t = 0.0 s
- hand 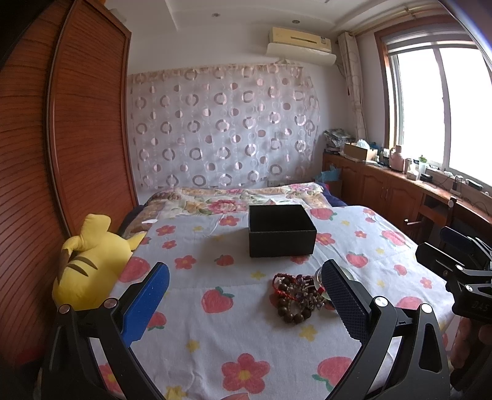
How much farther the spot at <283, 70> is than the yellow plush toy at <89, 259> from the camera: 1341 millimeters.
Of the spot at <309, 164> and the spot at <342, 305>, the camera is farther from the spot at <309, 164>.
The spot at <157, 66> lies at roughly 1580 millimeters from the camera.
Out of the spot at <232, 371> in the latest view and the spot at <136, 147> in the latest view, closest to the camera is the spot at <232, 371> in the latest view.
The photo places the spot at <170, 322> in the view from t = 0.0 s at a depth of 220 millimeters.
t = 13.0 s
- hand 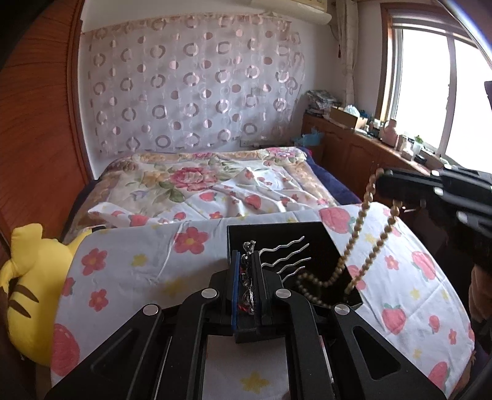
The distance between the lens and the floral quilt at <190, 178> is 974 millimeters.
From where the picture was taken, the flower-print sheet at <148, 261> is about 239 millimeters away.
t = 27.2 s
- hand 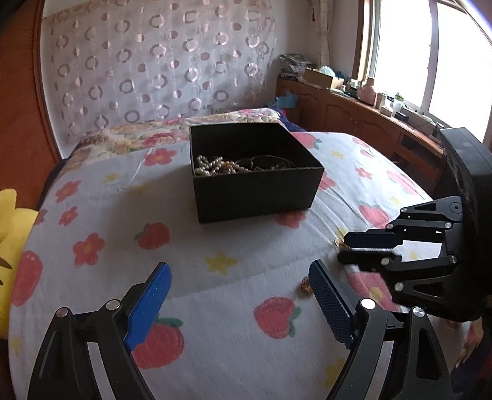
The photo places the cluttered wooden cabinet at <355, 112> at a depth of 1264 millimeters.
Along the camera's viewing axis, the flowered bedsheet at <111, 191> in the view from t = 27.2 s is 229 millimeters out.
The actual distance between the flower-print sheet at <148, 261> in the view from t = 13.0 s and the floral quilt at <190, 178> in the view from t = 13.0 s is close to 788 millimeters.
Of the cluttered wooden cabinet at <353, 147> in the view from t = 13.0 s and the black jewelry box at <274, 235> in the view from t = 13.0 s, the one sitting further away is the cluttered wooden cabinet.
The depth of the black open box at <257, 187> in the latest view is 182 millimeters.
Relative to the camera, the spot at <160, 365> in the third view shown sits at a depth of 93 millimeters.
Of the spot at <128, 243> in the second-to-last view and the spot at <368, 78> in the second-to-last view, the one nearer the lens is the spot at <128, 243> in the second-to-last view.
